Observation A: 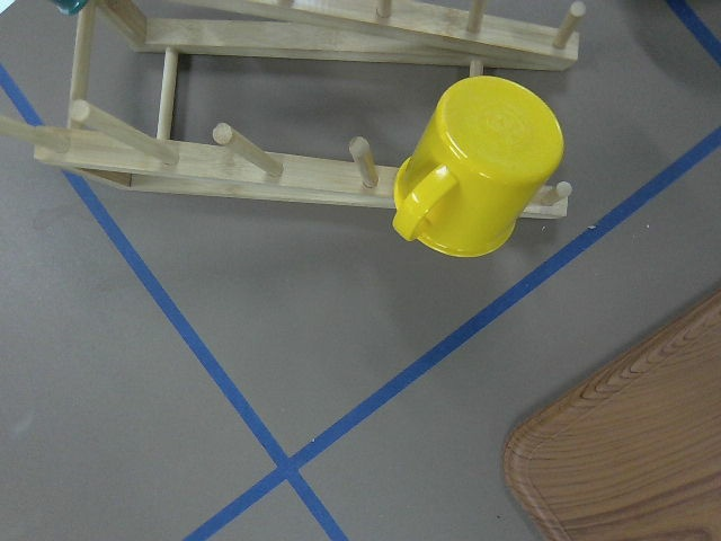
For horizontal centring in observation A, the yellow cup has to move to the left.
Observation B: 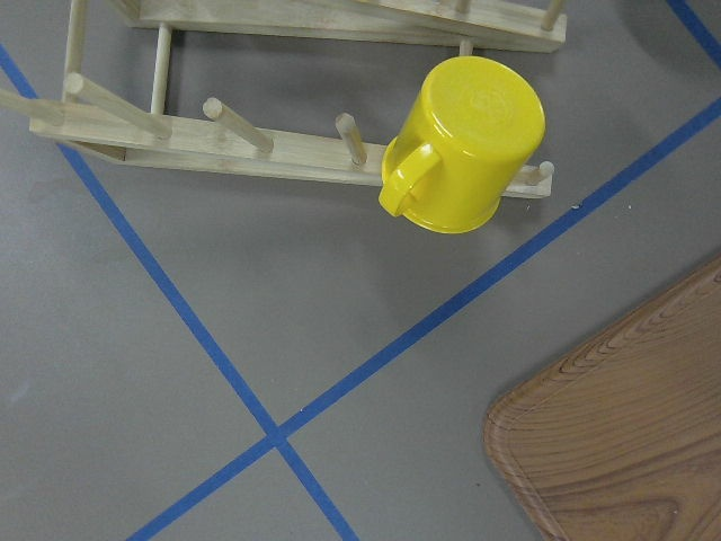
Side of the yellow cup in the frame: right.
